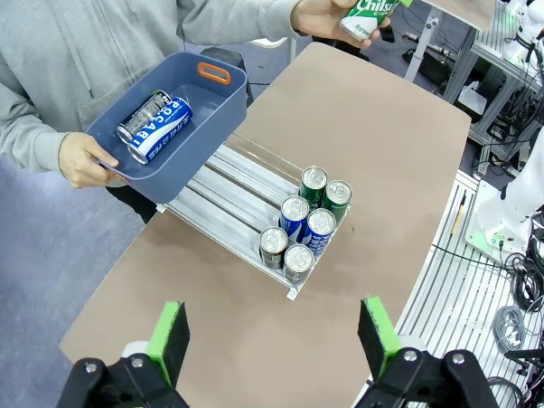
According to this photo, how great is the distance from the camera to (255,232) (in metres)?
0.715

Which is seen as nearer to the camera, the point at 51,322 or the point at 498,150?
the point at 51,322

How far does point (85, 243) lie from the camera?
5.352ft

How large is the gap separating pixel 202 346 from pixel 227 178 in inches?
15.42

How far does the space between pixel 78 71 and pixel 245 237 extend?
48.6cm

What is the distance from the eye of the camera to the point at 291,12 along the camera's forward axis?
519 millimetres

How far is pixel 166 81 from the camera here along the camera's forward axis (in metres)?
0.599

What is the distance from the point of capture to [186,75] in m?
0.623

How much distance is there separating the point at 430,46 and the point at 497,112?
1.148m

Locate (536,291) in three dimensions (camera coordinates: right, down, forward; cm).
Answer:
(83.8, 27.9, 76.0)

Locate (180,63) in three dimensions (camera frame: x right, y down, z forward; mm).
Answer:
(-185, -282, 598)

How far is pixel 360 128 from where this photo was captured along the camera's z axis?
0.855 m

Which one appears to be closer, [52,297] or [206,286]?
[206,286]

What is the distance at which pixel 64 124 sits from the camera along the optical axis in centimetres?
54.8

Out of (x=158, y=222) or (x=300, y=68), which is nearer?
(x=158, y=222)

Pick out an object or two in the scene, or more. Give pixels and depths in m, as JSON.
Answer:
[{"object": "blue-and-white can", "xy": [162, 130], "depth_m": 0.534}, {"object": "black-and-silver can", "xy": [144, 118], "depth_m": 0.548}]

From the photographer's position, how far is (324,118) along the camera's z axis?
86.8 cm

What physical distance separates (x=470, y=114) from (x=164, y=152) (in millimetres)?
2008
